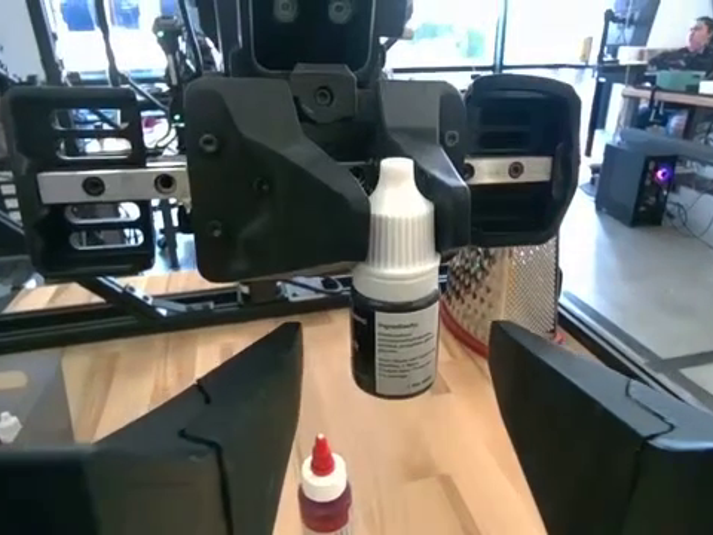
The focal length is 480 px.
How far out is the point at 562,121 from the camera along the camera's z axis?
174mm

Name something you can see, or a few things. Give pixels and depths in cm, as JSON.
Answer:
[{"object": "small dark dropper bottle", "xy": [397, 318], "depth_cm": 9.2}]

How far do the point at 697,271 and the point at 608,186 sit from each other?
0.952m

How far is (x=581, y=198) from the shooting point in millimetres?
3758

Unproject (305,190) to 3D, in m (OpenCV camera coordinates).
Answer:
(-0.011, -0.016, 0.101)

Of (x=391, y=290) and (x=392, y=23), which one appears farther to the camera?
(x=392, y=23)

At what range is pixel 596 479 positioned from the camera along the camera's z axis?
2.75 inches

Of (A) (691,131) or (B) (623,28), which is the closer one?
(A) (691,131)

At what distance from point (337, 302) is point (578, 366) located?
58.9 cm

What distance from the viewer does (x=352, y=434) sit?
1.491ft

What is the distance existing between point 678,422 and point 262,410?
5.9 centimetres

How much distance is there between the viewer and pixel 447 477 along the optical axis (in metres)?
0.405

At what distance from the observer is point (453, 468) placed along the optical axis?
413mm

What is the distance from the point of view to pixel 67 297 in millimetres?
693

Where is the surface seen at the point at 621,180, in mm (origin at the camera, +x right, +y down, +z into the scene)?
(1766, -579, 3185)

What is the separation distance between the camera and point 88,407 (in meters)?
0.495

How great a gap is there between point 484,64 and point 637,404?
173.94 inches

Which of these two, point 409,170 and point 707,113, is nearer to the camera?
point 409,170
